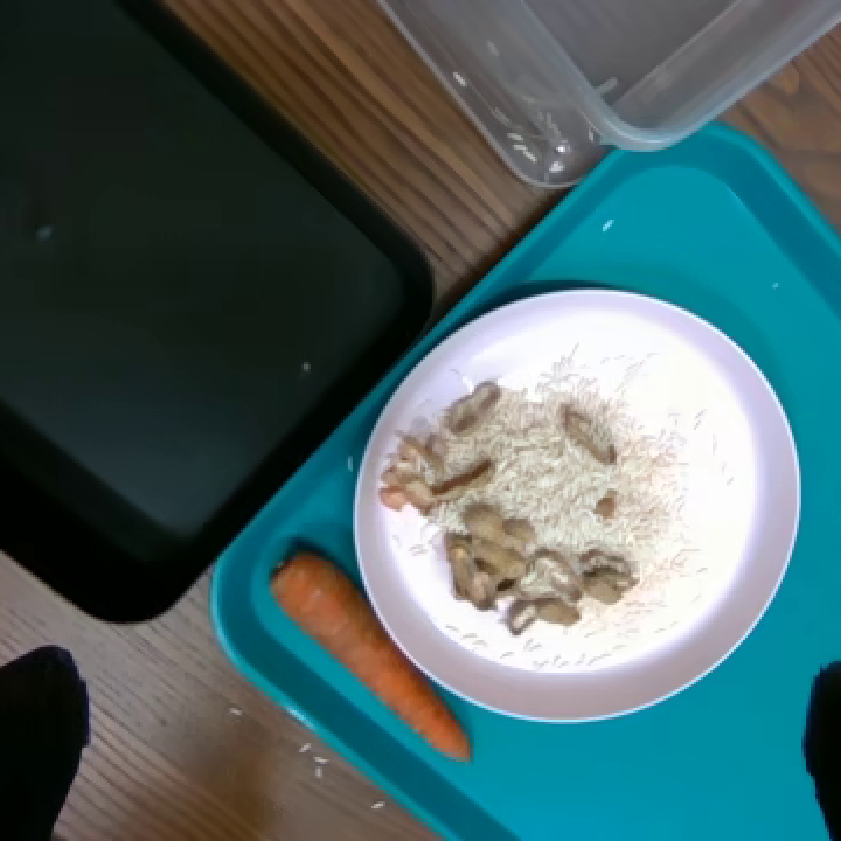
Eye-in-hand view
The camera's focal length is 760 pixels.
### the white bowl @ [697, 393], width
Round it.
About 0.19 meters

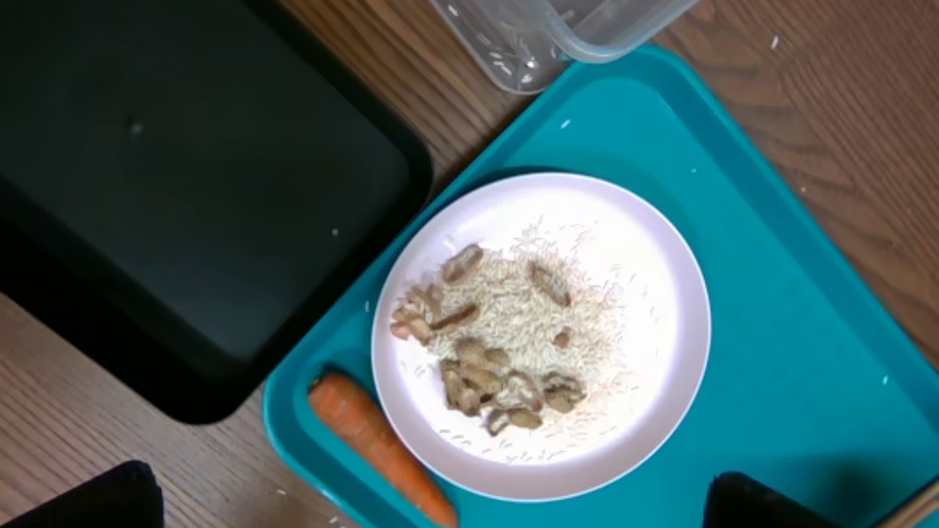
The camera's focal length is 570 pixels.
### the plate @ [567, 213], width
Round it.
About 0.19 meters

